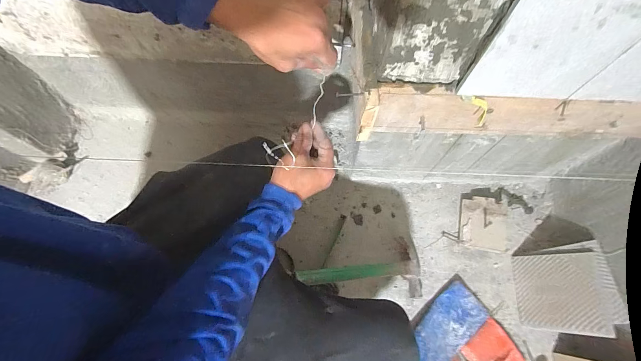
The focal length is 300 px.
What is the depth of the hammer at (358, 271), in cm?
59.7
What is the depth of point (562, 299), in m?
0.600
